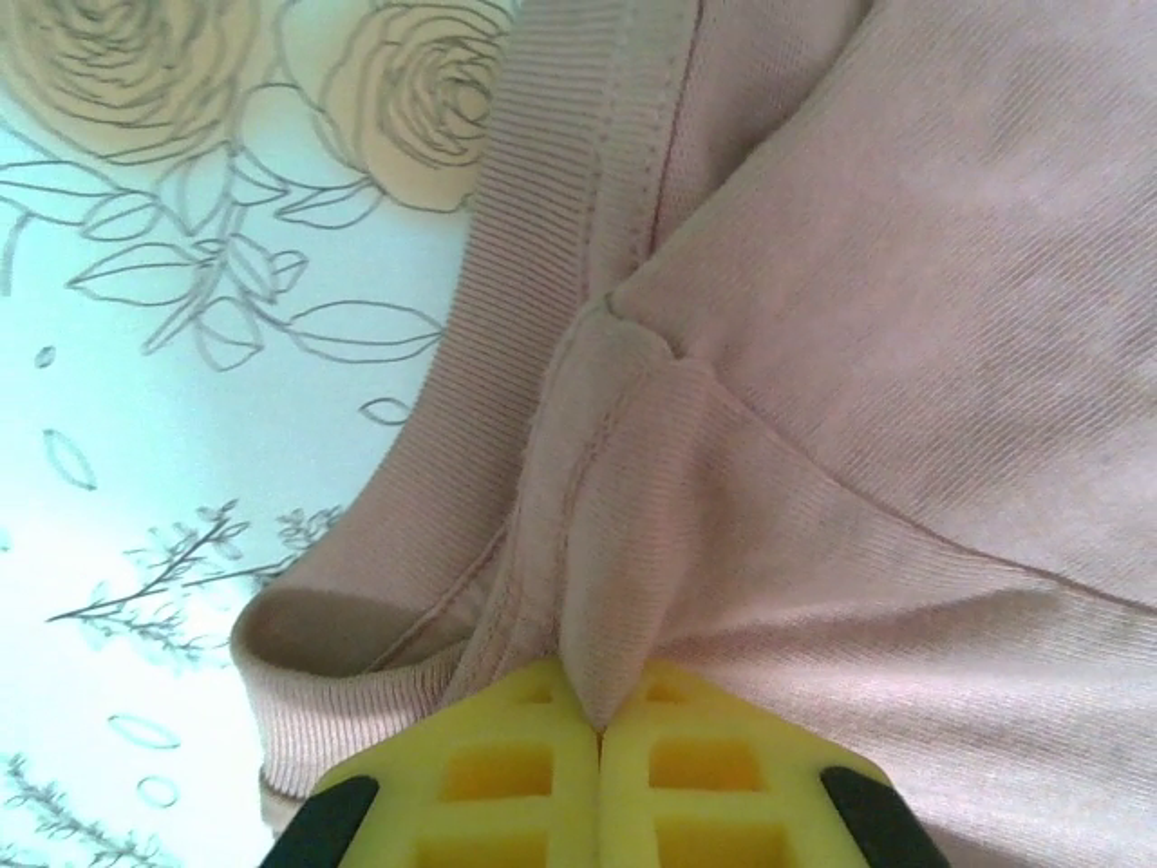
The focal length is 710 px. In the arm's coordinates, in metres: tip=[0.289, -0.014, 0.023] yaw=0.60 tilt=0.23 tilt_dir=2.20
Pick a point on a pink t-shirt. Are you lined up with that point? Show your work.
Pink t-shirt: pixel (785, 416)
Going straight down, the gripper lands at: (598, 652)
Error right in the picture: about 0.025 m
Error up in the picture: about 0.036 m
Picture right, in the arm's axes = (cos(yaw), sin(yaw)) = (cos(0.60), sin(0.60)) = (0.825, 0.565)
Picture up, in the arm's axes = (-sin(yaw), cos(yaw)) = (-0.565, 0.825)
Move = error right * picture right + error up * picture up = 0.025 * (0.825, 0.565) + 0.036 * (-0.565, 0.825) = (0.000, 0.044) m
Goal = tip + move = (0.289, -0.014) + (0.000, 0.044) = (0.289, 0.030) m
Distance to move = sqrt(0.000^2 + 0.044^2) = 0.044 m
Lined up (within 0.02 m)? 0.044 >= 0.02, so no
